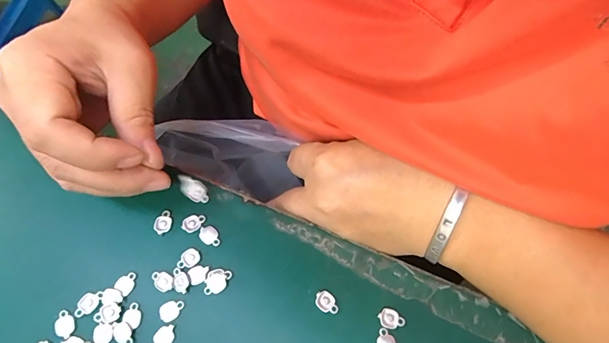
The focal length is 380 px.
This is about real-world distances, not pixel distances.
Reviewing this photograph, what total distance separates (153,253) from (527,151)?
20.0 centimetres

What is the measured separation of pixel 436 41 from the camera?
16.9 centimetres

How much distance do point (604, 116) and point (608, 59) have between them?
0.02 m

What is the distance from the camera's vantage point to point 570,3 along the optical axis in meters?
0.12

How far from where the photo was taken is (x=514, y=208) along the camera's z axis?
18.1 centimetres

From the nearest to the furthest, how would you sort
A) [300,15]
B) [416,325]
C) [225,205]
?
[300,15] → [416,325] → [225,205]

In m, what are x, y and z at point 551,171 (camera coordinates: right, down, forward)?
(0.105, 0.000, 0.159)

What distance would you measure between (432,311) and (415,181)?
75mm

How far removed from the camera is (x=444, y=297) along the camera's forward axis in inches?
8.39

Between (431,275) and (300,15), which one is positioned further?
(431,275)

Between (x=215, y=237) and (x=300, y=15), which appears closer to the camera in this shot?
(x=300, y=15)

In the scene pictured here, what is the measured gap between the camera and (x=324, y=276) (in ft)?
0.71

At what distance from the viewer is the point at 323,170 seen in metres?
0.21

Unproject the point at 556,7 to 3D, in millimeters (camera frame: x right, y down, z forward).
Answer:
(86, -56, 127)

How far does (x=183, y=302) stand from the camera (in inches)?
8.18

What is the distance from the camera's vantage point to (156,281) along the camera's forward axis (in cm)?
21.2

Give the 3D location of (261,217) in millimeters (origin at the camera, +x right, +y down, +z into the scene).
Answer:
(-26, 28, 230)

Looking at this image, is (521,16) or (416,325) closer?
(521,16)

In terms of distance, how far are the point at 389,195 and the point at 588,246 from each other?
0.305ft

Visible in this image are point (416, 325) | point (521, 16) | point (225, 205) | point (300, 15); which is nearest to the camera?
point (521, 16)

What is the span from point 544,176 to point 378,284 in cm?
10.2

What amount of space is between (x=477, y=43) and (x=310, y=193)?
114mm

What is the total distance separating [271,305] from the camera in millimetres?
210
